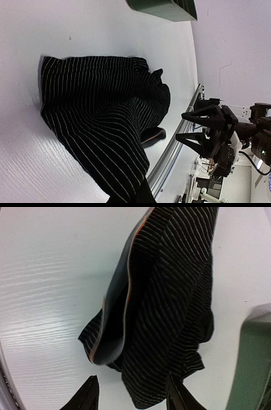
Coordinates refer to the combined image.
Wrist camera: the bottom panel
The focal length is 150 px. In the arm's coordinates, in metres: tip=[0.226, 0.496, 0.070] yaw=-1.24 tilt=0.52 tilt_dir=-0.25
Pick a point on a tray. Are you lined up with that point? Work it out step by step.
Tray: at (250, 367)
Going straight down, the gripper lands at: (115, 356)
Error right in the picture ≈ 0.234 m
Error up in the picture ≈ -0.063 m
Picture right, in the arm's axes = (cos(yaw), sin(yaw)) = (cos(-1.24), sin(-1.24)) = (0.325, -0.946)
Picture up, in the arm's axes = (-sin(yaw), cos(yaw)) = (0.946, 0.325)
Move = error right × picture right + error up × picture up = 0.234 × (0.325, -0.946) + (-0.063) × (0.946, 0.325) = (0.016, -0.242) m
Goal = tip + move = (0.226, 0.496) + (0.016, -0.242) = (0.242, 0.254) m
Length of the move = √(0.016² + (-0.242)²) = 0.243 m
Lined up (within 0.02 m)? 0.243 ≥ 0.02, so no
